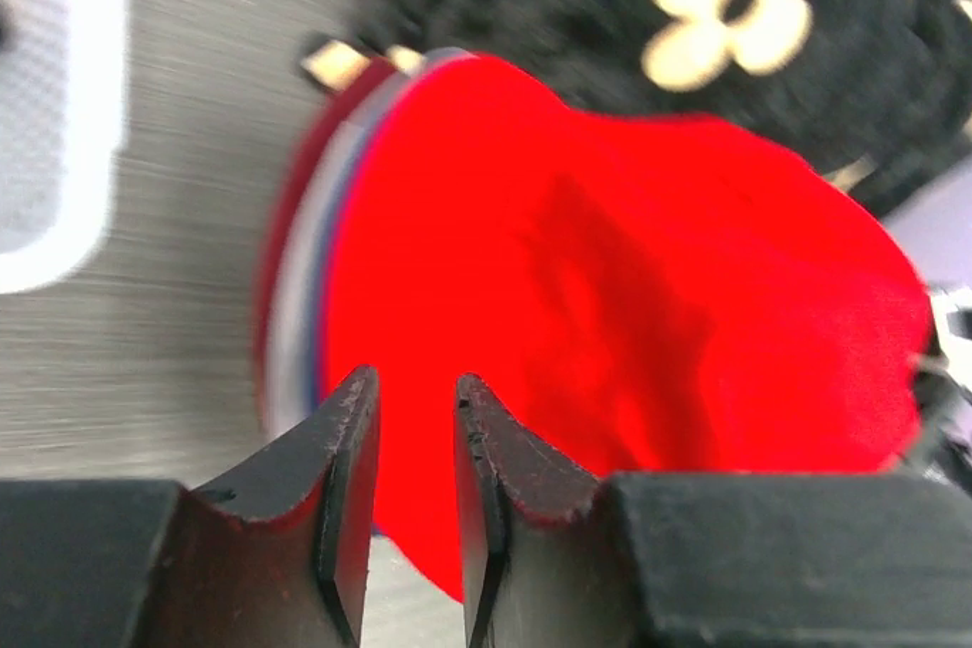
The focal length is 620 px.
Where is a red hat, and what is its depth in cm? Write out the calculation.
Pixel: (516, 253)
Endpoints: (321, 371), (860, 207)
Size in pixels = sqrt((860 - 321)**2 + (371 - 207)**2) = 563 px
True size ~ 18.7 cm
Depth = focal length * true size / size in pixels = 620 * 18.7 / 563 = 20.6 cm
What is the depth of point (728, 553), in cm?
3.2
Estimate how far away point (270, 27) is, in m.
0.43
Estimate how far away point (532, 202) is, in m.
0.21
